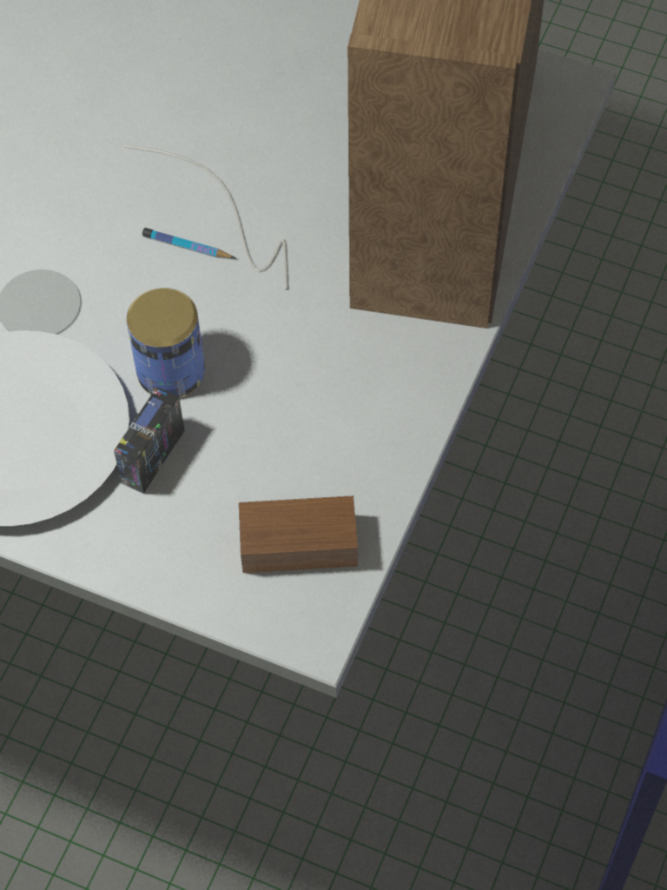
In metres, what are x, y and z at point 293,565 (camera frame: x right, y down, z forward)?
(-0.040, 0.122, 1.866)

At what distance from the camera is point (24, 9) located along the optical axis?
89.34 inches

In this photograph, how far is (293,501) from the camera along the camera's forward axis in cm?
186.9

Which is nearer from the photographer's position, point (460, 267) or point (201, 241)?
point (460, 267)

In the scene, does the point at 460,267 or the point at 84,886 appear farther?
the point at 84,886

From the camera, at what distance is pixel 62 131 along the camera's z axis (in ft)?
7.119

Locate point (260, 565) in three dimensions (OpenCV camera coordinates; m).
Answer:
(-0.073, 0.121, 1.862)

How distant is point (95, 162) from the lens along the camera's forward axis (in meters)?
2.146

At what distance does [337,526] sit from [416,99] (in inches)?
16.98

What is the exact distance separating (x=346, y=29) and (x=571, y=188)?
1033mm

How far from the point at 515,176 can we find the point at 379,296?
21.7cm

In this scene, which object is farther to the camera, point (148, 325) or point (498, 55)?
point (148, 325)

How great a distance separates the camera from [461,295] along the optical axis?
197.7 centimetres

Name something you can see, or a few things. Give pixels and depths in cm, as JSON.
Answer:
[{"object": "can", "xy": [166, 341], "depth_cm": 188.7}]

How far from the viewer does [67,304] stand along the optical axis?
80.31 inches

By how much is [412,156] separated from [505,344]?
1265mm

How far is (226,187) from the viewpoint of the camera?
2.125 metres

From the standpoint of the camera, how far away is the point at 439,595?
2806 mm
